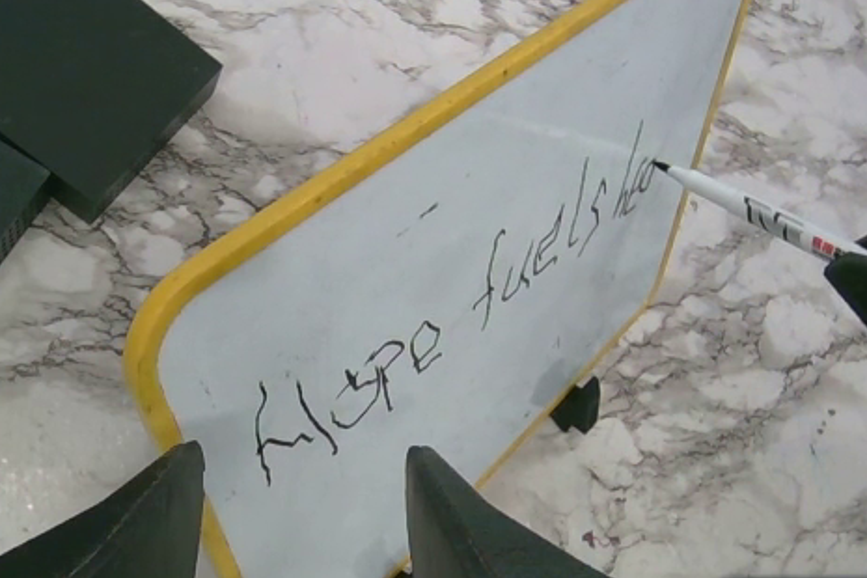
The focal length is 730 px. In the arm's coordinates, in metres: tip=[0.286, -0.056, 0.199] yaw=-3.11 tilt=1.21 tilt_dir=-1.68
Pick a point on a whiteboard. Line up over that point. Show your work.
Whiteboard: pixel (427, 295)
Going straight down, the gripper lands at: (242, 496)
Error right in the image ≈ 0.052 m
Error up in the image ≈ 0.060 m
Image right, in the arm's axes = (cos(yaw), sin(yaw)) = (cos(-3.11), sin(-3.11)) = (-1.000, -0.032)
Image up, in the arm's axes = (-sin(yaw), cos(yaw)) = (0.032, -1.000)
Move = error right × image right + error up × image up = 0.052 × (-1.000, -0.032) + 0.060 × (0.032, -1.000) = (-0.050, -0.062) m
Target = tip + move = (0.286, -0.056) + (-0.050, -0.062) = (0.236, -0.118) m
Length of the move = √((-0.050)² + (-0.062)²) = 0.080 m
Lined up before moving (within 0.02 m)? 0.080 ≥ 0.02, so no
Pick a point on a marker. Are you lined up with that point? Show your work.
Marker: pixel (780, 222)
Going straight down, the gripper lands at: (242, 496)
Error right in the image ≈ 0.205 m
Error up in the image ≈ 0.113 m
Image right, in the arm's axes = (cos(yaw), sin(yaw)) = (cos(-3.11), sin(-3.11)) = (-1.000, -0.032)
Image up, in the arm's axes = (-sin(yaw), cos(yaw)) = (0.032, -1.000)
Move = error right × image right + error up × image up = 0.205 × (-1.000, -0.032) + 0.113 × (0.032, -1.000) = (-0.201, -0.120) m
Target = tip + move = (0.286, -0.056) + (-0.201, -0.120) = (0.085, -0.176) m
Length of the move = √((-0.201)² + (-0.120)²) = 0.234 m
Lined up (within 0.02 m)? 0.234 ≥ 0.02, so no
